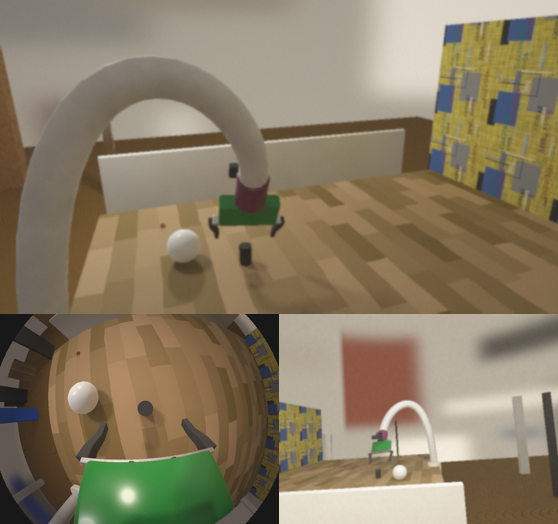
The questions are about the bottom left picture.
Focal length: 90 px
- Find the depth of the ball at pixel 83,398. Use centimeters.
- The camera is 14.8 centimeters from the ball at pixel 83,398.
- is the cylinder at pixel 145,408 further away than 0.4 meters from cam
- no
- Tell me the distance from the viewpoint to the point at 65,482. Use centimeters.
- The camera is 107.1 centimeters from the point at 65,482.
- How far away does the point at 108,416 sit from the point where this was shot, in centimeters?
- It's about 21.2 centimeters away.
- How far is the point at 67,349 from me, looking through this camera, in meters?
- Its depth is about 0.210 meters.
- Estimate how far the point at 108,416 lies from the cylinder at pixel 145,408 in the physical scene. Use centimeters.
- The distance is about 9.9 centimeters.
